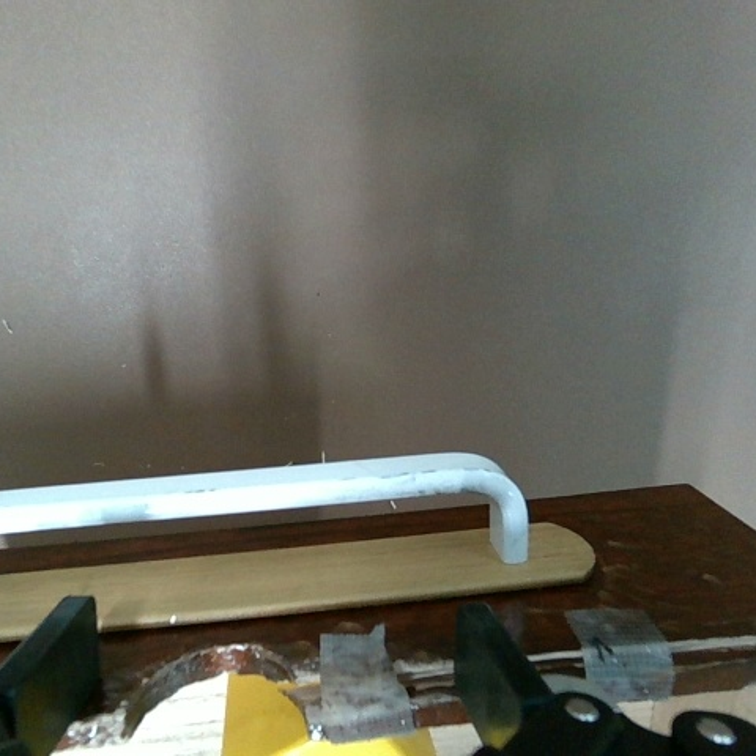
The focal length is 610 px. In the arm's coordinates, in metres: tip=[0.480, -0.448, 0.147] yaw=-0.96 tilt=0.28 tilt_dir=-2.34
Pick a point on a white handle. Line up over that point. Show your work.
White handle: at (295, 487)
Spot straight below the gripper: (281, 615)
Gap right in the picture ≈ 0.005 m
Gap up in the picture ≈ 0.035 m
Picture right, in the arm's axes = (cos(yaw), sin(yaw)) = (cos(-0.96), sin(-0.96)) = (0.574, -0.819)
Picture up, in the arm's axes = (-sin(yaw), cos(yaw)) = (0.819, 0.574)
Move = gap right × picture right + gap up × picture up = 0.005 × (0.574, -0.819) + 0.035 × (0.819, 0.574) = (0.032, 0.016) m
Goal = tip + move = (0.480, -0.448) + (0.032, 0.016) = (0.512, -0.432) m
Distance to move = √(0.032² + 0.016²) = 0.036 m
Lined up before moving (within 0.02 m)? 0.036 ≥ 0.02, so no
